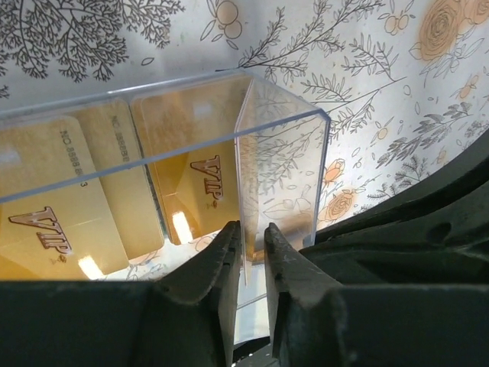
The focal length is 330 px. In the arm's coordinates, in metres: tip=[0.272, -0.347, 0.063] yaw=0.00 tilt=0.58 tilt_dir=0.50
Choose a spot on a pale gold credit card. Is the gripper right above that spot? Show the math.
Pale gold credit card: pixel (105, 118)
Where the gripper would land: (219, 190)
Offset right in the picture ≈ -0.045 m
Offset up in the picture ≈ 0.048 m
Picture right, in the arm's axes = (cos(yaw), sin(yaw)) = (cos(0.00), sin(0.00)) = (1.000, 0.000)
Picture up, in the arm's axes = (-sin(yaw), cos(yaw)) = (0.000, 1.000)
Move = offset right · picture right + offset up · picture up = -0.045 · (1.000, 0.000) + 0.048 · (0.000, 1.000) = (-0.045, 0.048) m
New position = tip + move = (0.272, -0.347) + (-0.045, 0.048) = (0.227, -0.299) m
Length of the move = √((-0.045)² + 0.048²) = 0.066 m
Lined up (within 0.02 m)? 0.066 ≥ 0.02, so no
